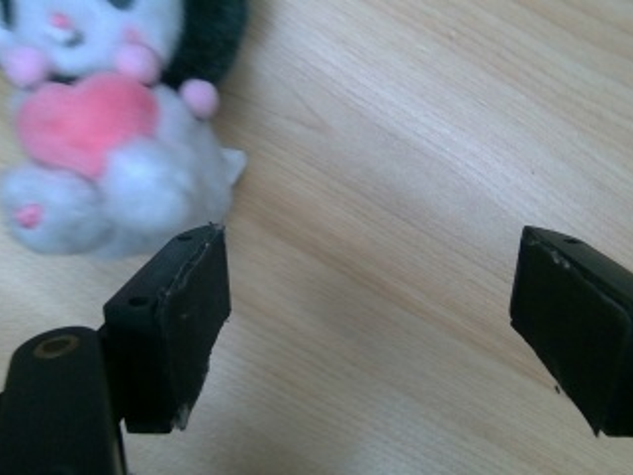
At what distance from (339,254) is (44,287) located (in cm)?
9.9

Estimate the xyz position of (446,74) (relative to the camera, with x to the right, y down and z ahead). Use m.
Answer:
(0.048, -0.061, 0.157)

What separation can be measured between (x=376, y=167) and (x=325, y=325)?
0.194 ft

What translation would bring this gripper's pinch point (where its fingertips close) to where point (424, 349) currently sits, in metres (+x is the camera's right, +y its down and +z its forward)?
(0.025, 0.034, 0.040)

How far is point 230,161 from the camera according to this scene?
137 mm

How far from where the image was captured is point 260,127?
0.15m

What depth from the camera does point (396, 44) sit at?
0.16m

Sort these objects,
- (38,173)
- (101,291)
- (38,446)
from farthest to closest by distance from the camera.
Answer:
(101,291)
(38,173)
(38,446)

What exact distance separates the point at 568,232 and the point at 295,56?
121 millimetres

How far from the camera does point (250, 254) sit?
15.0 centimetres

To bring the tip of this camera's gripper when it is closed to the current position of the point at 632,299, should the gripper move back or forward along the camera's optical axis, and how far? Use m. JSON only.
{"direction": "back", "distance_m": 0.048}

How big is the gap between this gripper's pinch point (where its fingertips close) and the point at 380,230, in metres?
0.04

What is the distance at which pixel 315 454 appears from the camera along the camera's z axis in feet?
0.49

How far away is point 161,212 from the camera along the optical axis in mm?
100

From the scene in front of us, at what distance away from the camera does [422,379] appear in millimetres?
152

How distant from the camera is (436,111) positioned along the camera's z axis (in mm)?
156

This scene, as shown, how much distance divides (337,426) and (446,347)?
4.8cm

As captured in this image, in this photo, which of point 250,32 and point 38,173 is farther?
point 250,32

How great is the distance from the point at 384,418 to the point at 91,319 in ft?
0.35

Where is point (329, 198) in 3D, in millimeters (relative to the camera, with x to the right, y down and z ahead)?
(5, -14, 152)

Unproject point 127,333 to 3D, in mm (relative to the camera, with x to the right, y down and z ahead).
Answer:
(-28, 14, 65)

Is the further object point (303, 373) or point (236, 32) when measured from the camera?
point (303, 373)

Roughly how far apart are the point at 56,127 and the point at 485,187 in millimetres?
134

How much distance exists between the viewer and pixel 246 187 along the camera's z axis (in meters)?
0.15

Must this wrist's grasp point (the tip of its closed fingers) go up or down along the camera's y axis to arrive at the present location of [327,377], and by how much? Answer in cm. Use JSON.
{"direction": "down", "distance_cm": 4.2}

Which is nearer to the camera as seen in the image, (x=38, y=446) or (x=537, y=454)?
(x=38, y=446)

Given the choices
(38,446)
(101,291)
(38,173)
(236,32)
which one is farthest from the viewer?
(101,291)
